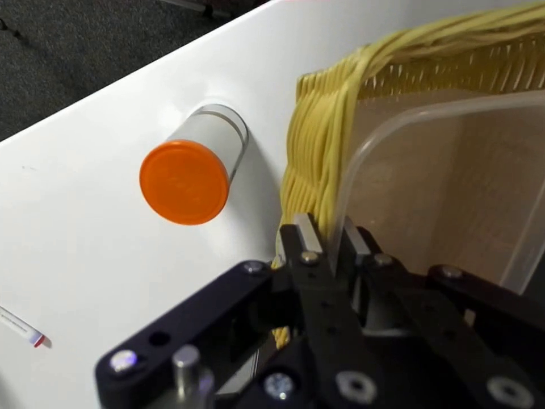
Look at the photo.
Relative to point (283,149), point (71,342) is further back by 19.3 cm.
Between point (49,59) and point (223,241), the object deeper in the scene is point (49,59).
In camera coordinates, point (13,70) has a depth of 134.2 cm.
